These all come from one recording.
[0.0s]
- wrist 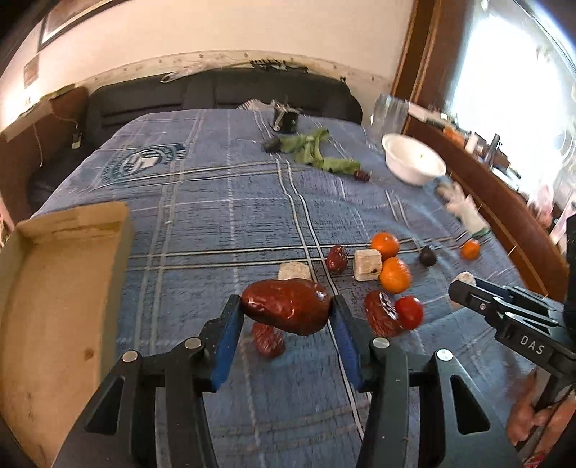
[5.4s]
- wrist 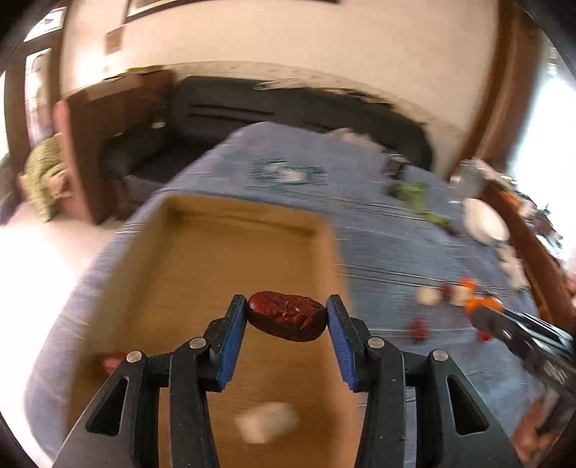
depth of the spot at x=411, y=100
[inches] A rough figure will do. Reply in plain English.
The image puts the spot at x=411, y=100 at a depth of 44 inches.
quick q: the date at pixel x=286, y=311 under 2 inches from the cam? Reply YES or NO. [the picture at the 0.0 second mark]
NO
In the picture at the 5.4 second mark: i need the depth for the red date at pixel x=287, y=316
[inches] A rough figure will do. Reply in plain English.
The distance from the camera to the red date at pixel x=287, y=316 is 4 inches.
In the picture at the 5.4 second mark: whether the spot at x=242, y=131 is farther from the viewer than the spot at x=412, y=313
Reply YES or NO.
YES
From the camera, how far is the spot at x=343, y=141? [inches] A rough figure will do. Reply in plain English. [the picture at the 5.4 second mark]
The distance from the camera to the spot at x=343, y=141 comes out to 25 inches.
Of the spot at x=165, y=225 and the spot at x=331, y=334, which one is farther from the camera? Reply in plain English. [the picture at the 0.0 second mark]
Between the spot at x=331, y=334 and the spot at x=165, y=225, the one lying at greater depth is the spot at x=165, y=225.
